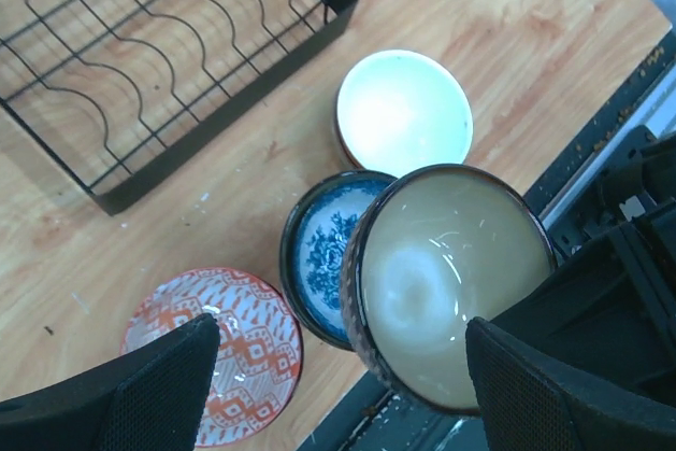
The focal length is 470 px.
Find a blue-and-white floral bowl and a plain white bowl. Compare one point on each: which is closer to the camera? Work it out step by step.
Blue-and-white floral bowl: at (319, 253), depth ≈ 35.8 cm
Plain white bowl: at (403, 111), depth ≈ 42.1 cm
Depths: 35.8 < 42.1
Closer: blue-and-white floral bowl
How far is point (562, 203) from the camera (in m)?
0.498
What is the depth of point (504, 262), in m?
0.241
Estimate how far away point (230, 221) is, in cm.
40.9
